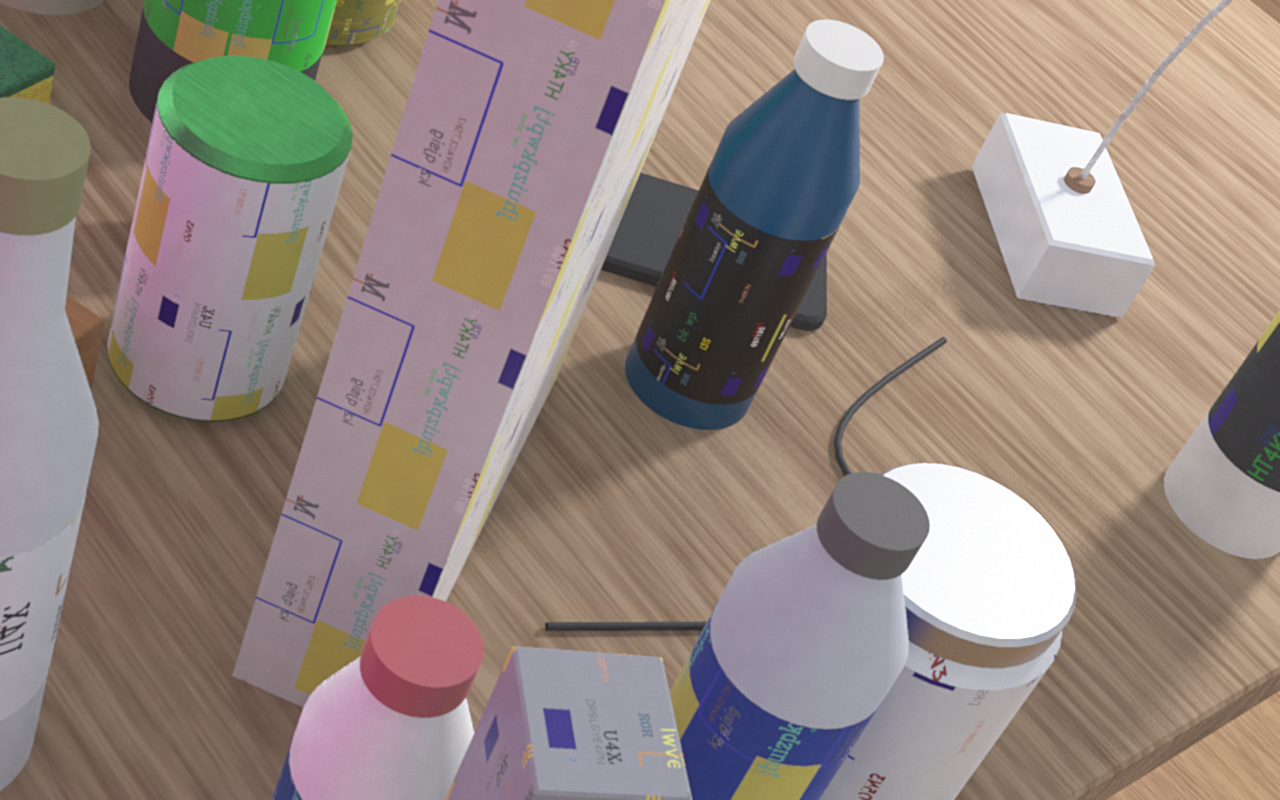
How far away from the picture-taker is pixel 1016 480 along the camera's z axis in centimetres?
88.6

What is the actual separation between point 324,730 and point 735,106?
1.788 ft

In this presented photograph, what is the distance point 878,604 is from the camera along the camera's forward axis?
1.973 feet

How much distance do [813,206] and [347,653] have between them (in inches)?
9.57

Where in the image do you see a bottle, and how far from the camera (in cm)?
(756, 235), 77.7 cm

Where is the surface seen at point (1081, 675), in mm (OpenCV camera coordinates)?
(172, 108, 813)

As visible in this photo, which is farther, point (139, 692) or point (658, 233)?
point (658, 233)

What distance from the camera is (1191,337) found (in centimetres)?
100.7

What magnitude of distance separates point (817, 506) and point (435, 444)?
27.2 centimetres

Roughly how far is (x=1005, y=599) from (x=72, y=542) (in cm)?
29.2

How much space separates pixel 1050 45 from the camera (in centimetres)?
117.3

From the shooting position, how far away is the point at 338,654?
661 millimetres

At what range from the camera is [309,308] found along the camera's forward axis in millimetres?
821

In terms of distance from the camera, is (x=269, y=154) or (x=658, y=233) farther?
(x=658, y=233)

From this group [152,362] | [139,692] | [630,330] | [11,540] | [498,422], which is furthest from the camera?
[630,330]

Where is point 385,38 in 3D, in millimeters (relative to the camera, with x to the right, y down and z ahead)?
(-119, -169, 970)

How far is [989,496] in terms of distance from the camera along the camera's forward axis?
705mm

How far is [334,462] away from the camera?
611 millimetres
